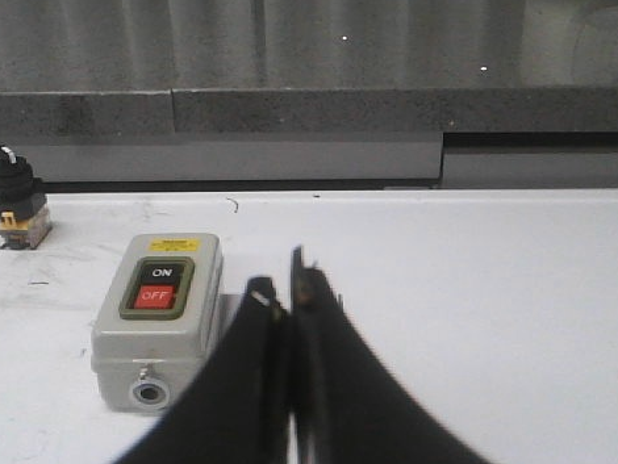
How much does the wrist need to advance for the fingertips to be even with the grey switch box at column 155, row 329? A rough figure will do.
17 centimetres.

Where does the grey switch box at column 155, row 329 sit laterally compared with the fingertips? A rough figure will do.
Left 6 centimetres.

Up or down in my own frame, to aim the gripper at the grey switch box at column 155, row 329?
Down.

